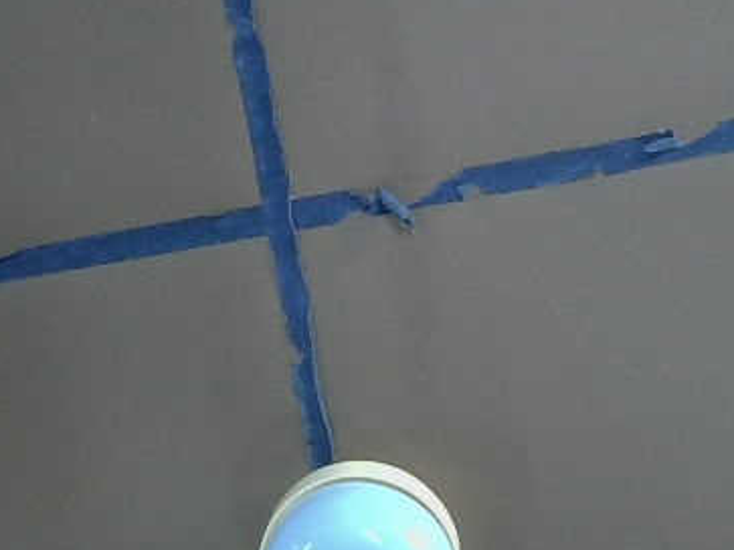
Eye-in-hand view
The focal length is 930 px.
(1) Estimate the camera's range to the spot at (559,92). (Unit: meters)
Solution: 0.293 meters
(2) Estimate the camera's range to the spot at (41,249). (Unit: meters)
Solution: 0.305 meters
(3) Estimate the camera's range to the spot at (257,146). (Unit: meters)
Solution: 0.299 meters
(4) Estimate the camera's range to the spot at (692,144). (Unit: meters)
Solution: 0.292 meters
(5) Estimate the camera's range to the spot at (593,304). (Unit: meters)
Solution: 0.297 meters
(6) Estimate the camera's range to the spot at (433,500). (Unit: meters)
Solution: 0.301 meters
